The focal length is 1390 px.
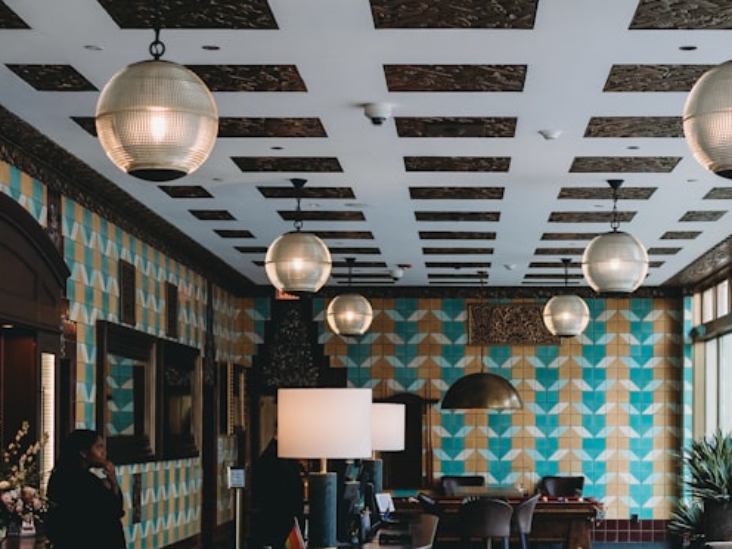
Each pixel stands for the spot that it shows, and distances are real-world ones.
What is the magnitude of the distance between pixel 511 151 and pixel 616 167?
1.07 m

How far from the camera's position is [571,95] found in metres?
8.13

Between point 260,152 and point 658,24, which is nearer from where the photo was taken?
point 658,24

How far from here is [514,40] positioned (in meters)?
6.98

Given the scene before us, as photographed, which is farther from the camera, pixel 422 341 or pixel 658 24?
pixel 422 341

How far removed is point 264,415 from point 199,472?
3.49 metres

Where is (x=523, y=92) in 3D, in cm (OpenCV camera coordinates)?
(91, -105, 805)

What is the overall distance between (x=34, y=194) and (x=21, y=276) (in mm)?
1411

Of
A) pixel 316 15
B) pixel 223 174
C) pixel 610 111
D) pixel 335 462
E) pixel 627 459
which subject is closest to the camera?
pixel 316 15

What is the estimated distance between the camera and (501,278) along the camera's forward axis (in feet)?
59.8

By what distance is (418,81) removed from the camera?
7853mm

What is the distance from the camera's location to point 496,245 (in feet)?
49.1

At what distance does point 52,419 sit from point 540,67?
14.5 ft

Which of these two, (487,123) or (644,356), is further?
(644,356)

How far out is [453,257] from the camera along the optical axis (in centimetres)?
1610

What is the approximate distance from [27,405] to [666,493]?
12197 mm

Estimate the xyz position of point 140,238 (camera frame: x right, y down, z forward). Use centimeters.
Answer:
(-212, -34, 1328)

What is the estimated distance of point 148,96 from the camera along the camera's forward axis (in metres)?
5.31

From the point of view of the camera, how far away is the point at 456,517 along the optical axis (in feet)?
47.7

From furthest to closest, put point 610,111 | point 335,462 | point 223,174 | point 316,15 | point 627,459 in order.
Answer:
1. point 627,459
2. point 335,462
3. point 223,174
4. point 610,111
5. point 316,15

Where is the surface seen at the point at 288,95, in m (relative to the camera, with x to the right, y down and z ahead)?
(-0.45, -1.04, 8.15)

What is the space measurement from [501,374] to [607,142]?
10353mm

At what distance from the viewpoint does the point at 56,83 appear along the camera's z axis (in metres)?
7.89
